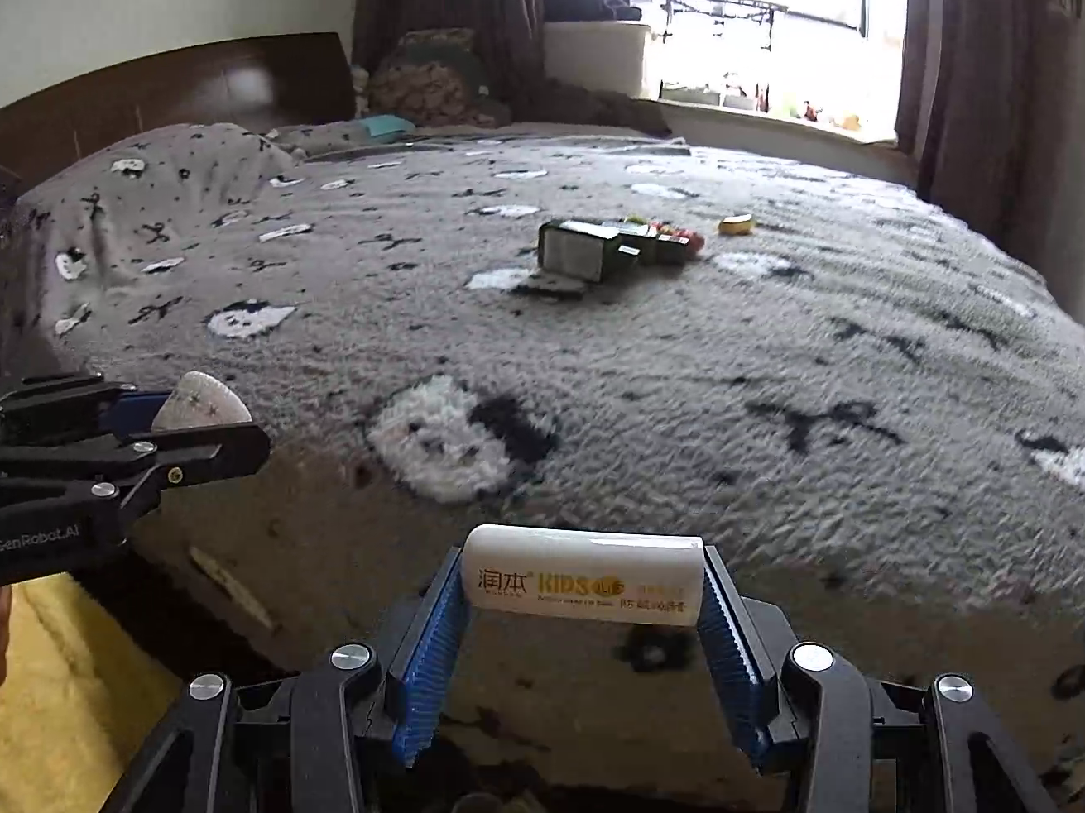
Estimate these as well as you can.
### For a two-finger grasp, how wide is the white tube at (516,569)?
1.9 cm

### How far into the scene is the wooden headboard, counting from the camera?
(A) 113.0 cm
(B) 206.2 cm
(A) 113.0 cm

### Actual length of the white tube at (516,569), please.
(A) 2.8 cm
(B) 1.5 cm
(C) 9.7 cm
(D) 5.2 cm
(D) 5.2 cm

